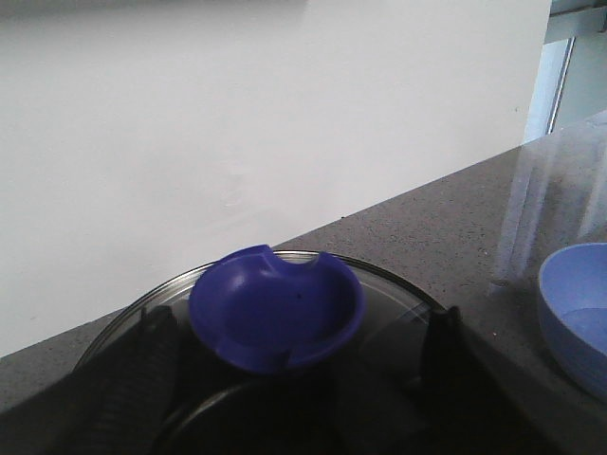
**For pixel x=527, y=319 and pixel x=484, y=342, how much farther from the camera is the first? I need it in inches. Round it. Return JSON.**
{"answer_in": 13}

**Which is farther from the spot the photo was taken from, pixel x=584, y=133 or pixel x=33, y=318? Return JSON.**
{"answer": "pixel x=584, y=133"}

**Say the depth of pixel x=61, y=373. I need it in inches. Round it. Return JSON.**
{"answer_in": 15}

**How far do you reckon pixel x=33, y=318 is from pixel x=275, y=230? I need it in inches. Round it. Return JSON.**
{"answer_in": 9}

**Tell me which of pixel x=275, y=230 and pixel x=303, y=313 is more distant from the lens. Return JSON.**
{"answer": "pixel x=275, y=230"}

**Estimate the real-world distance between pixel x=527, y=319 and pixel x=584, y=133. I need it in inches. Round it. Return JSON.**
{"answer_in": 19}

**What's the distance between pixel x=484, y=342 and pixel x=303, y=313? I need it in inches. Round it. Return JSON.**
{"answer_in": 3}

